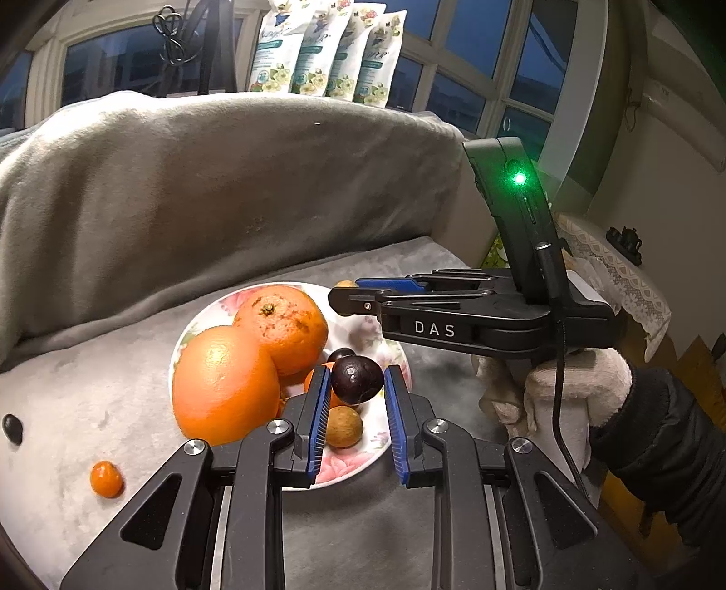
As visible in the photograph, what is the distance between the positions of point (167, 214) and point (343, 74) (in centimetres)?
37.9

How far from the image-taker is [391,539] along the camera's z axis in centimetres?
12.9

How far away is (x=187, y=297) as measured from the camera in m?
0.25

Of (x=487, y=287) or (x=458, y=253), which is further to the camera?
(x=458, y=253)

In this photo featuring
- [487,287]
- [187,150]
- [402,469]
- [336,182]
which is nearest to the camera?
[402,469]

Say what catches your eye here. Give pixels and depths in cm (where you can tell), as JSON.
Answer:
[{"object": "small orange fruit", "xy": [107, 478]}, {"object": "dark plum", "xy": [357, 379], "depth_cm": 11.7}]

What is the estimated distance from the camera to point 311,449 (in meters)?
0.07

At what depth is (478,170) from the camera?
0.11m

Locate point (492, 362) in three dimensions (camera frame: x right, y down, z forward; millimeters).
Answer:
(81, 37, 151)

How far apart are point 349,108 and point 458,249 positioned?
450mm

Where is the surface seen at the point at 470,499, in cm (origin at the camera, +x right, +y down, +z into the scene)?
(2.6, 4.6, 4.9)

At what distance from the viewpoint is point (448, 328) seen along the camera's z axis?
120 mm

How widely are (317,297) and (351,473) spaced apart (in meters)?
0.16

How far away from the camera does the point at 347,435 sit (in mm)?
153

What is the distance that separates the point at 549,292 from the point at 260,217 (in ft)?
0.85

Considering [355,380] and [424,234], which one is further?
[424,234]

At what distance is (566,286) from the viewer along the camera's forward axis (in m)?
0.10

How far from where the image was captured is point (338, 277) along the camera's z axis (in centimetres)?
32.5
